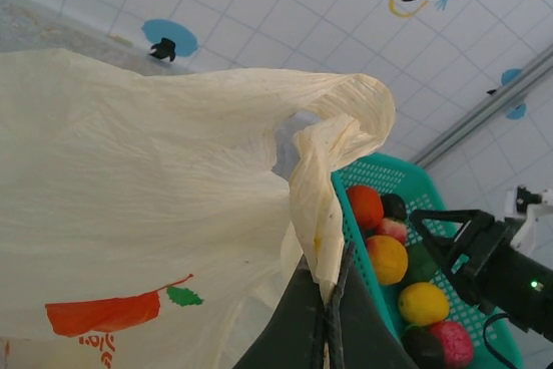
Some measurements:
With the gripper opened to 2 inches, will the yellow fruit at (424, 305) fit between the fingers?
No
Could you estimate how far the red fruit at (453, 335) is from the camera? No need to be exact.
22 inches
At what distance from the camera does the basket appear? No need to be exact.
28 inches
